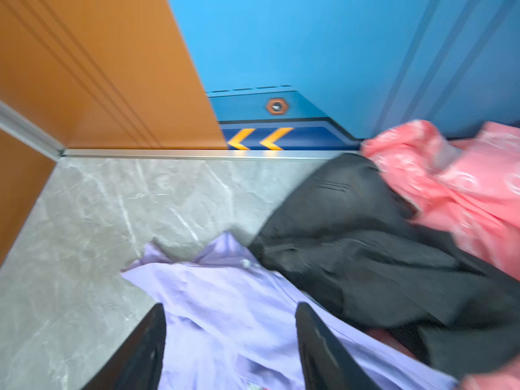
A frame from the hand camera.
The lilac cloth at (230,304) sits 26.6 cm from the gripper's fingertips.
Along the tool axis, the dark grey garment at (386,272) sits beyond the tool tip by 12.8 cm.
From the end effector fingertips to the pink cloth at (477,191) it is 41.1 cm.
